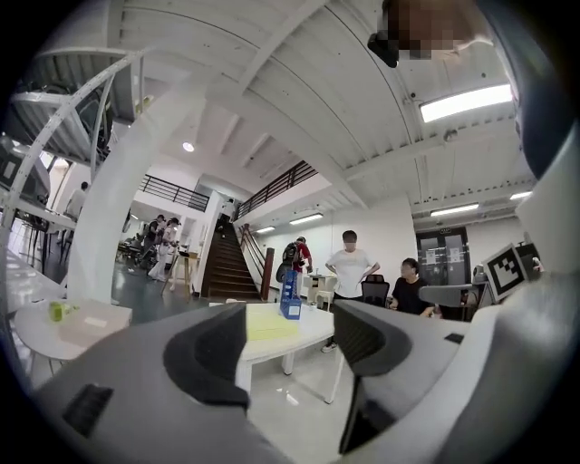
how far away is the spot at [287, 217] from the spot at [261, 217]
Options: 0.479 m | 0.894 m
0.894 m
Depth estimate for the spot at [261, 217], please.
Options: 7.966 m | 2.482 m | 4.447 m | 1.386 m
4.447 m
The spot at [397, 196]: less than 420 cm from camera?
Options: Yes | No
Yes
